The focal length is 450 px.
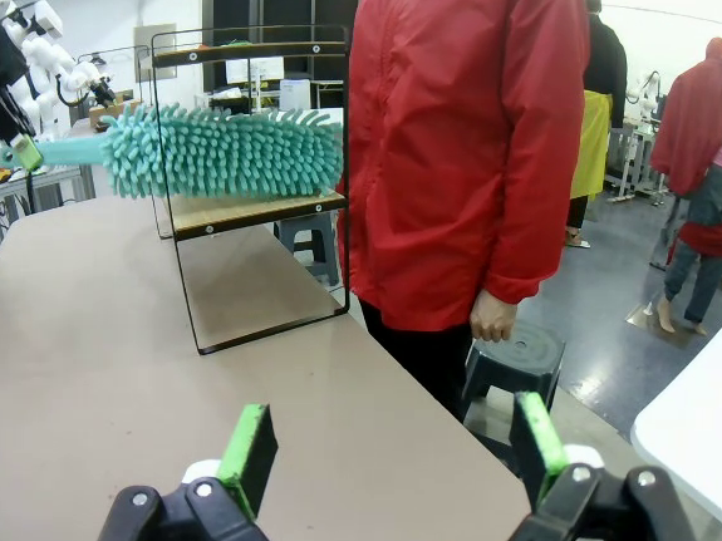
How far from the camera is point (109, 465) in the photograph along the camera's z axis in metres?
0.360

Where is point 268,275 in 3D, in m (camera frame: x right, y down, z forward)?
(-0.148, 0.008, 0.708)

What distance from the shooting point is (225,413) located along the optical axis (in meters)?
0.437

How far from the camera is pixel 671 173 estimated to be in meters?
1.789

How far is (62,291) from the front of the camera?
64.2 centimetres

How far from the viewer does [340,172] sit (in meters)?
0.549

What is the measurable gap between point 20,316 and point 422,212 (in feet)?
2.111

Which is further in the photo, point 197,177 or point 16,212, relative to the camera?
point 16,212

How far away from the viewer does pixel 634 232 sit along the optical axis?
3.230m

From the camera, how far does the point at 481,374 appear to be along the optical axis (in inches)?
48.49

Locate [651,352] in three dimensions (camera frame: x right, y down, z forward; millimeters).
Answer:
(1397, 388, 1836)

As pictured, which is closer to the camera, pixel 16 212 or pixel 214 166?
pixel 214 166

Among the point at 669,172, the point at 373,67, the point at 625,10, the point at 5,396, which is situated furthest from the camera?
the point at 625,10

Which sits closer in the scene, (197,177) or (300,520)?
(300,520)

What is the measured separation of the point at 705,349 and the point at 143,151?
0.787 meters

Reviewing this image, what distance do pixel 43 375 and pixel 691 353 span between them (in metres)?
2.464

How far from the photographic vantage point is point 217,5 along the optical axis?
220.42 inches

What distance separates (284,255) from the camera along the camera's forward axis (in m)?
0.771

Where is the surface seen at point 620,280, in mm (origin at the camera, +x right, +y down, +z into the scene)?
(1618, 55, 2490)

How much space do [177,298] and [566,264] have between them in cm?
259.3

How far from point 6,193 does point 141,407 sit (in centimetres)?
218.1

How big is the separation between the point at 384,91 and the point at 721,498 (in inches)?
25.85

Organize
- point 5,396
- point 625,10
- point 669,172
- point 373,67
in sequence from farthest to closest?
1. point 625,10
2. point 669,172
3. point 373,67
4. point 5,396
